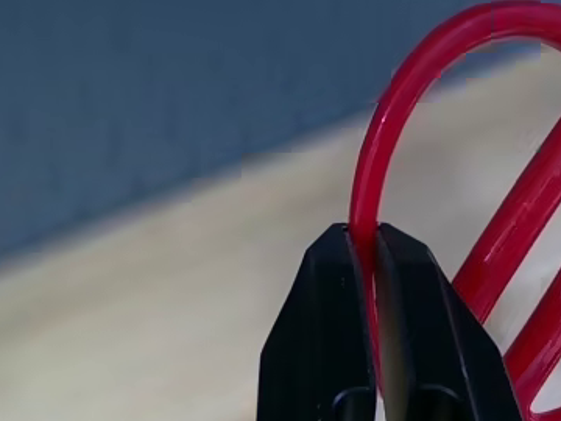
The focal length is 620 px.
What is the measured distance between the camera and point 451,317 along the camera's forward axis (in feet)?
0.317

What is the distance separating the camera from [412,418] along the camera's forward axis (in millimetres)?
85

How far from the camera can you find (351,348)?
8.9cm

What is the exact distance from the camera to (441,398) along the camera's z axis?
8.2 centimetres

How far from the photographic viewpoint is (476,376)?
0.084 m

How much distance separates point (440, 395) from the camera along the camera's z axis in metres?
0.082
